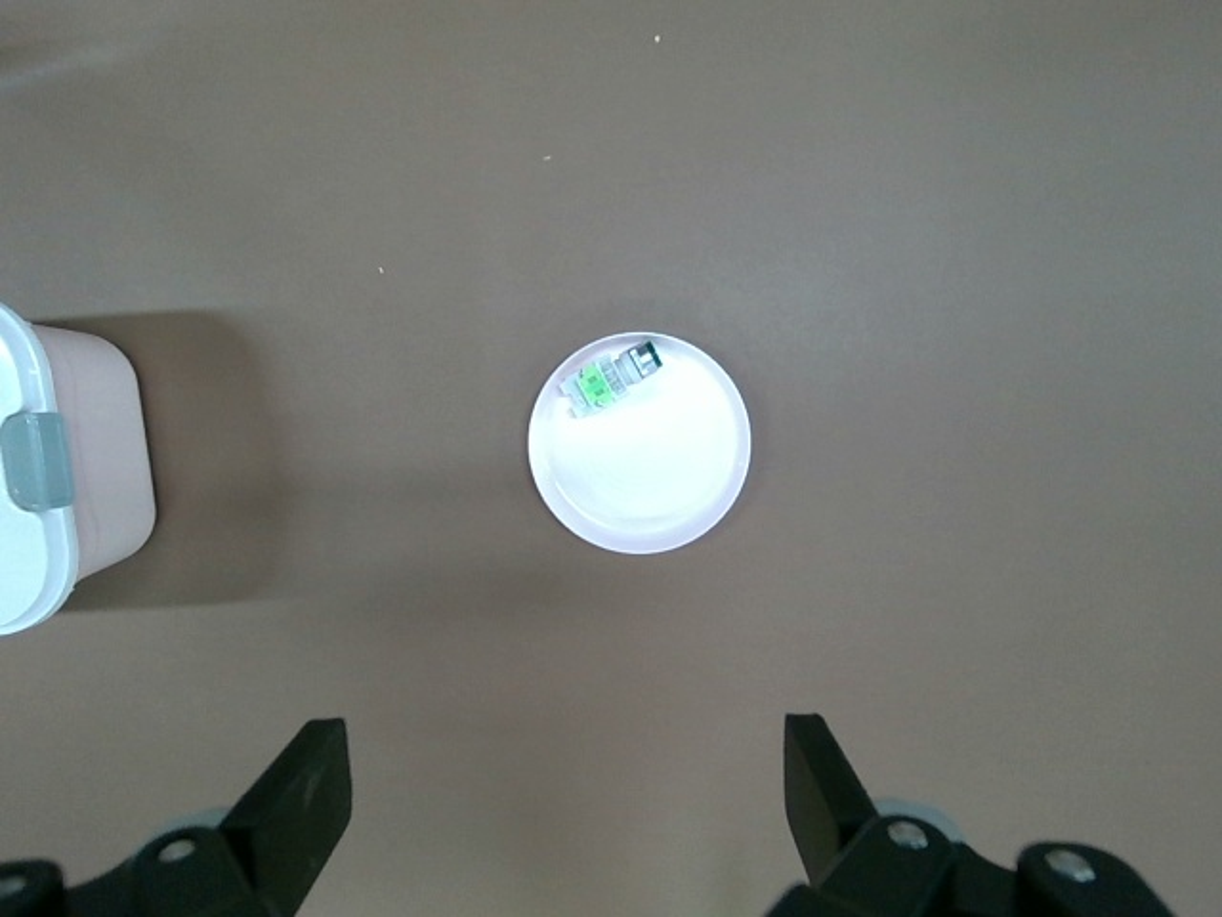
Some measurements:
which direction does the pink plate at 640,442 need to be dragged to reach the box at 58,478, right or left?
Left.
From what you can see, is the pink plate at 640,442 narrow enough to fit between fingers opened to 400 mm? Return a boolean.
True
